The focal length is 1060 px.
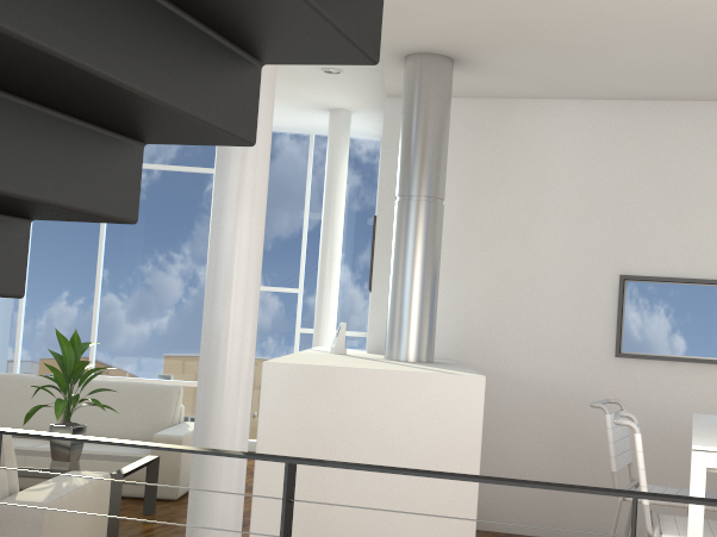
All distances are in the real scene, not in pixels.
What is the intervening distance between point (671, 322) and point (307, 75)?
98.8 inches

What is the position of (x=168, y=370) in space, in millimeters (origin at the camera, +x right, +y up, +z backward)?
(-1413, -766, -8021)

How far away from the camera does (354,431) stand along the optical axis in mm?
3532

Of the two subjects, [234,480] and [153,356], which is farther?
[153,356]

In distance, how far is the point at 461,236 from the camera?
541cm

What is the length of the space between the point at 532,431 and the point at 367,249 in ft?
10.1

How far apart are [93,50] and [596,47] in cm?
312

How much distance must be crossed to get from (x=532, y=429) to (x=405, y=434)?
6.10ft

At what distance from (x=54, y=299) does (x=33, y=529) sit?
4.79 meters

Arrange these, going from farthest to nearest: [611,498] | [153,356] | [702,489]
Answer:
[153,356] → [611,498] → [702,489]

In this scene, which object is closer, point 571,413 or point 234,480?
point 234,480

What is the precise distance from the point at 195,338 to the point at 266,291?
631 millimetres

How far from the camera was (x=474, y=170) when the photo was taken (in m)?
5.41

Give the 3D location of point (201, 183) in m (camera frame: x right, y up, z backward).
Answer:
(-1.18, 0.64, -8.09)

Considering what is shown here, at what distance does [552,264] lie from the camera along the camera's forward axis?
525cm

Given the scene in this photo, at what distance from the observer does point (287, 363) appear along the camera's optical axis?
3.55 metres

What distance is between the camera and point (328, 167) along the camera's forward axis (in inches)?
276

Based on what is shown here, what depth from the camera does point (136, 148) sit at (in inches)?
85.6

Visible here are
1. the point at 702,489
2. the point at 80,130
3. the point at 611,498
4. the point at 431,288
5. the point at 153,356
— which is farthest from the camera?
the point at 153,356

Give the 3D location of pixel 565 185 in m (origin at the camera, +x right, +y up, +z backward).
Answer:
(1.04, 0.42, -5.26)

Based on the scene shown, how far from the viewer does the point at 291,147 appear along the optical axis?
809 centimetres

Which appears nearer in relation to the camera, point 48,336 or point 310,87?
point 310,87

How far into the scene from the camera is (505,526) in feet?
17.2
